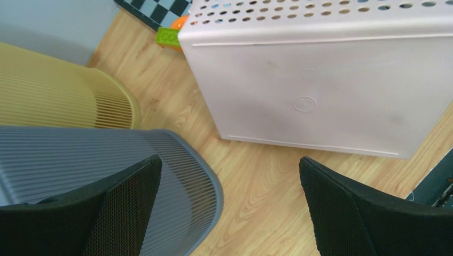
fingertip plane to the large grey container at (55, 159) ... 37 mm.
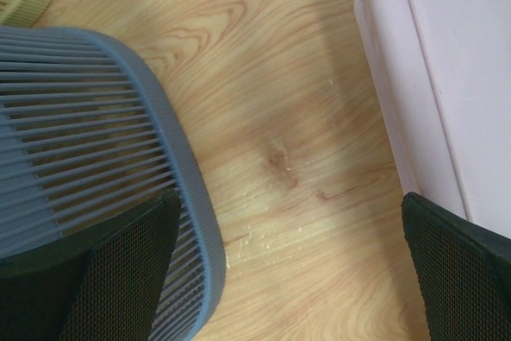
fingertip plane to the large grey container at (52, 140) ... 28 mm.
